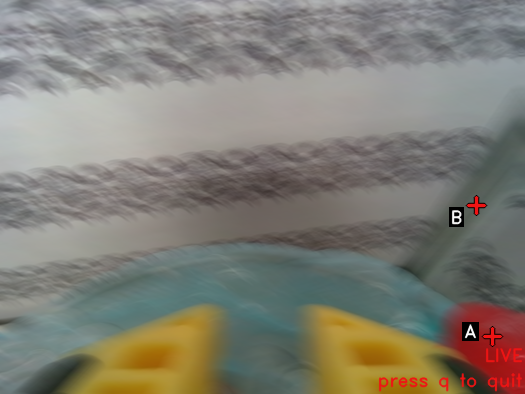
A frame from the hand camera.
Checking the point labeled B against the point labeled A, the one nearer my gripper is the point labeled A.
